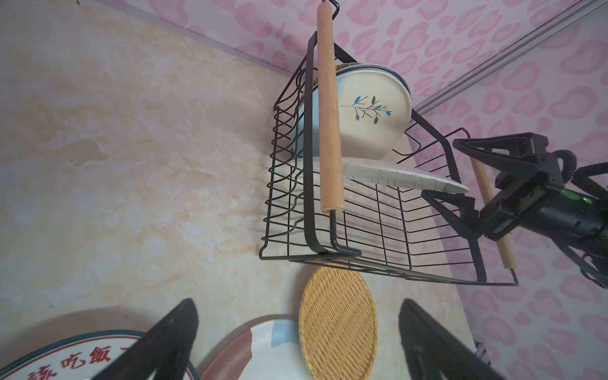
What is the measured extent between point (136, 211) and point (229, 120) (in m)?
0.192

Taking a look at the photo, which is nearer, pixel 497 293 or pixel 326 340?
pixel 326 340

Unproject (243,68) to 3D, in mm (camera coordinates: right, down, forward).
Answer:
(-103, -223, 419)

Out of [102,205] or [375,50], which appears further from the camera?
[375,50]

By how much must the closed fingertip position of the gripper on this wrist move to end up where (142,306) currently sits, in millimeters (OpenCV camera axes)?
(-167, 68, 138)

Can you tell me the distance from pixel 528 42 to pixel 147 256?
0.948 metres

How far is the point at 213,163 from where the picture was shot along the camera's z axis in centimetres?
32.6

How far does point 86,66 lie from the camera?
0.270 m

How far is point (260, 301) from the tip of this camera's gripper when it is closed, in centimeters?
23.9

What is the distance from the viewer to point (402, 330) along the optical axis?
0.306 feet

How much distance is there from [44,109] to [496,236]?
0.556 m

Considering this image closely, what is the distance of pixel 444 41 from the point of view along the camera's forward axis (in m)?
0.531

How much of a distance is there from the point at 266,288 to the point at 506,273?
71.8cm

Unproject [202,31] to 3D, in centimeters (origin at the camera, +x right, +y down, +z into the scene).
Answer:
(-17.6, -28.0, 40.2)

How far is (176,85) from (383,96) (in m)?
0.322

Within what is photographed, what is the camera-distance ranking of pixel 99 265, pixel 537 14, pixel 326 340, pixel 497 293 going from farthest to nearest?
pixel 497 293 > pixel 537 14 > pixel 326 340 > pixel 99 265

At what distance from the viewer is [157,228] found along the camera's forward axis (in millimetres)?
261

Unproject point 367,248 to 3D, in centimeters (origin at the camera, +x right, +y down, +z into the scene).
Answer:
(15.9, 12.1, 47.0)

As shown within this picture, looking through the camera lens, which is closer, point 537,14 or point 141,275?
point 141,275

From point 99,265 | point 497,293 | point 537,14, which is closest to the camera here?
point 99,265

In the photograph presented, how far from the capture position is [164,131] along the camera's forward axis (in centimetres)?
29.9

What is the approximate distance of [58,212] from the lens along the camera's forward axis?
0.711ft

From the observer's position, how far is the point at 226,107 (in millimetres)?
370

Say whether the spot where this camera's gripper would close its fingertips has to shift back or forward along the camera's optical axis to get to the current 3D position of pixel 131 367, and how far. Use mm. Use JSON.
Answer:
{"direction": "back", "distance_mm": 33}

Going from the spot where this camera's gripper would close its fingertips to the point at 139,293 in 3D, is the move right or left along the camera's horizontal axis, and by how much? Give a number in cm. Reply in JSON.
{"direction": "left", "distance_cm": 17.1}

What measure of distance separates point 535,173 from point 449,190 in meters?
0.101

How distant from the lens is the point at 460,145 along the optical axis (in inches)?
10.21
